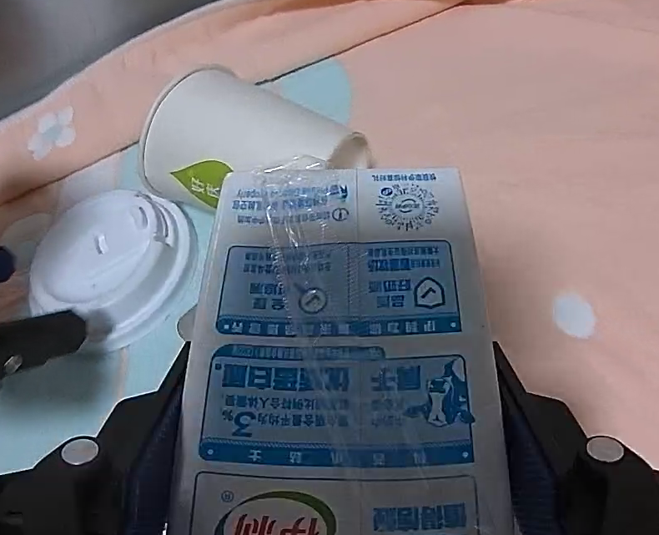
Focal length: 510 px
Would the point at column 234, row 329 be more than 6 cm from the camera in this shot?
Yes.
Does the camera see the point at column 486, row 66 at a greater distance than the point at column 363, row 482?
Yes.
Order the point at column 209, row 173 and the point at column 579, row 154 by distance to the camera: which is closest?
The point at column 209, row 173.
